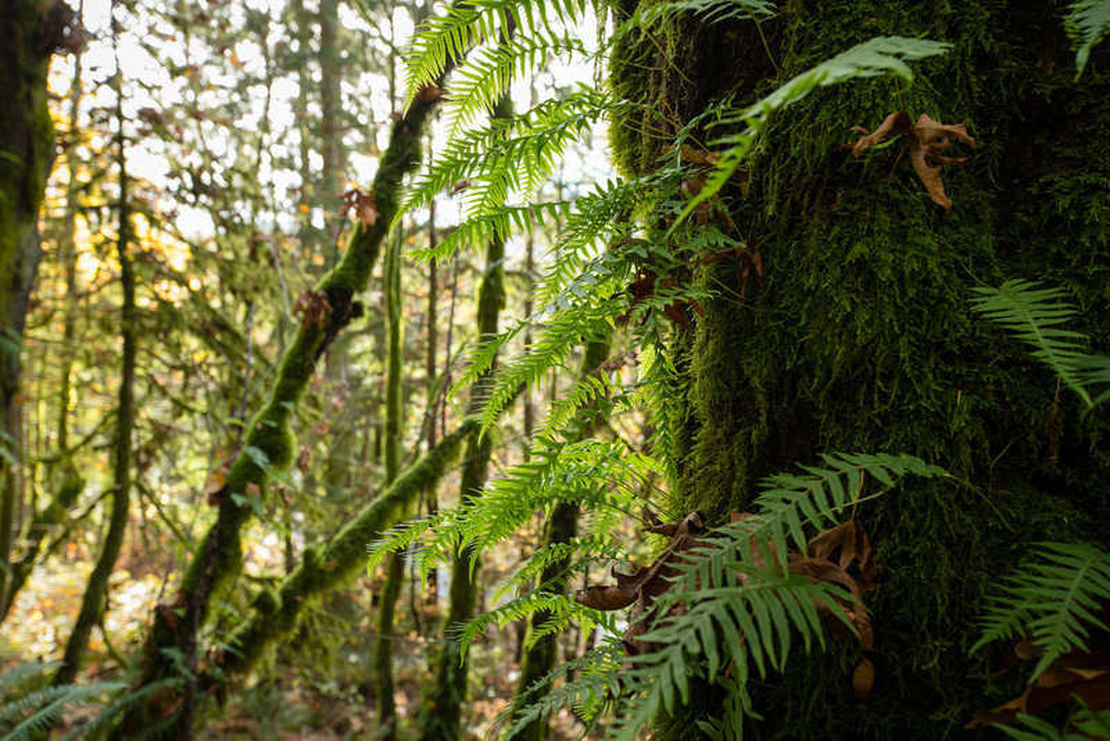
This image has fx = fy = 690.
Prompt: does the fern leaf at (801,86) sit closer to the lens than the mossy log at (333,558) does
Yes or no?
Response: Yes

Prompt: From where this photo was taken, how far away is the surface at (831,264)? A rough figure will do. Tell me briefly.
Response: It's roughly 85 cm from the lens.

Prompt: From where this photo was taken, how far away is the mossy branch at (278,414)? A rough figure will do. Tell me briefly.
Response: About 242 cm.

Prompt: What is the depth value of the surface at (293,373)? A rough figure will do. Tell me briefly.
Response: Close to 242 cm.

Prompt: Find the depth of the surface at (758,74). A rough figure will do. Tell me briefly.
Response: About 94 cm.

Prompt: Estimate the camera's range to the surface at (1031,140). A rough figure will do. Tell me briefly.
Response: It's 84 cm away.

Prompt: I want to know how far the fern leaf at (801,86) is from the mossy log at (333,558). A rough figure will do. Tell me briefly.
Response: The distance is about 229 cm.

